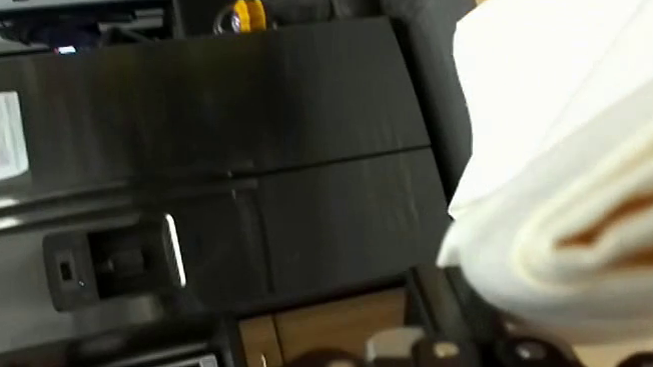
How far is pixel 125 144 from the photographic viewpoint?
2.065 m

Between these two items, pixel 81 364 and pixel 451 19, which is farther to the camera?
pixel 451 19

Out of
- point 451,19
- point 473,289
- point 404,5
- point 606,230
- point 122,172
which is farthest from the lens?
point 404,5

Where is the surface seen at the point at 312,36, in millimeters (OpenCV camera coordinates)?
(-44, -477, 2440)

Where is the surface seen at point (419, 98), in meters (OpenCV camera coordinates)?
(0.313, -0.285, 2.518)

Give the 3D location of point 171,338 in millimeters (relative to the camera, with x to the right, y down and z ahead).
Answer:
(-447, 449, 2088)

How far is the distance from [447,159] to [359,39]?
19.65 inches

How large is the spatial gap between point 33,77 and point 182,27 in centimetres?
88.9

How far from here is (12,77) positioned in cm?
204.2

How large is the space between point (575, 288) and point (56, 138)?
2.039 metres

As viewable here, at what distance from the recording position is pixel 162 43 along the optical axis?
2247 mm

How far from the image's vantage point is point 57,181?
196.0cm

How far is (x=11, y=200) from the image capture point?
190.3cm

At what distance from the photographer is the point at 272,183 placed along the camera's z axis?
7.133 ft

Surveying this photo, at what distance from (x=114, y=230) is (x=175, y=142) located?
315 mm

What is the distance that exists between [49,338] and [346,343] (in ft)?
2.811

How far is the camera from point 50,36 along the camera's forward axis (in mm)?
5356

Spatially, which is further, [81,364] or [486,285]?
[81,364]

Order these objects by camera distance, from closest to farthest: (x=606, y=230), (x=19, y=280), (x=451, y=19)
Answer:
(x=606, y=230), (x=19, y=280), (x=451, y=19)

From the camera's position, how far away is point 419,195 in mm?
2325

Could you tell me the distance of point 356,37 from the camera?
98.00 inches

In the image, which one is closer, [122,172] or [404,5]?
[122,172]

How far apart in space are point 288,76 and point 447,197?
634mm
